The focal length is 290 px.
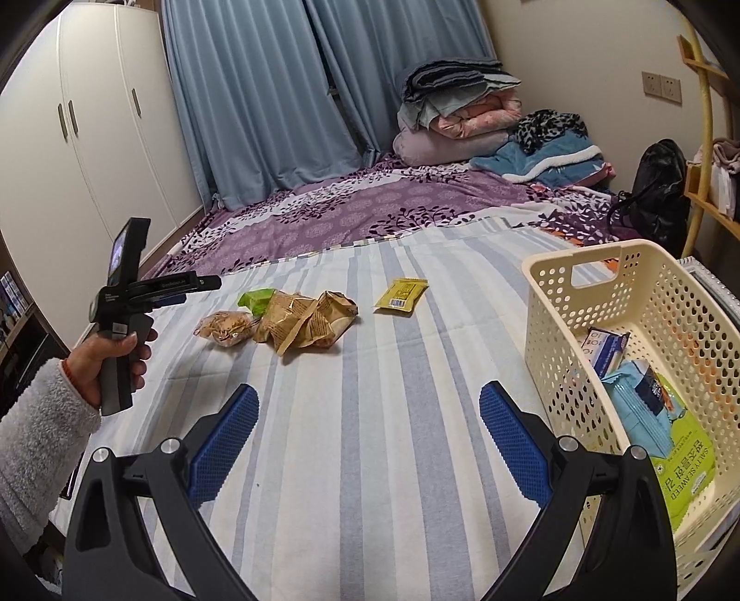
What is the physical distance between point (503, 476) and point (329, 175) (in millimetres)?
1519

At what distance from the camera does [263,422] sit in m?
0.269

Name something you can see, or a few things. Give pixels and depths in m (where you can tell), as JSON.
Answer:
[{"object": "black bag", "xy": [656, 185]}, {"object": "cream basket", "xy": [550, 296]}, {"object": "purple quilt", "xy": [370, 209], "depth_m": 0.941}]

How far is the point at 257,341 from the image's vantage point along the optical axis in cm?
38.3

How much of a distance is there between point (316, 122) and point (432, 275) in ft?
4.247

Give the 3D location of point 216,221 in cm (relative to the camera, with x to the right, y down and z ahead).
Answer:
(-84.1, -45.6, 136.0)

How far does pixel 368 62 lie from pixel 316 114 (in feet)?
1.382

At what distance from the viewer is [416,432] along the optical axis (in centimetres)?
22.6

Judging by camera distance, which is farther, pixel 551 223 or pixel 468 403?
pixel 551 223

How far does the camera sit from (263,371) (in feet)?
1.092

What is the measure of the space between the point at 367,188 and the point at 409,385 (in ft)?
3.417

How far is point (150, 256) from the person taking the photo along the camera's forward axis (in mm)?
983

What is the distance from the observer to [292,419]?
0.266 m

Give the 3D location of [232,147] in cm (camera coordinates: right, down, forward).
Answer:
(-75.0, -86.5, 126.0)

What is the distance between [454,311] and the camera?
33.7 cm

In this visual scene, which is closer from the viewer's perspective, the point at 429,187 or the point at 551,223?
the point at 551,223

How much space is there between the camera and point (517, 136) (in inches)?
37.46

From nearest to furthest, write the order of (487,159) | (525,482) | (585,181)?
(525,482) → (585,181) → (487,159)
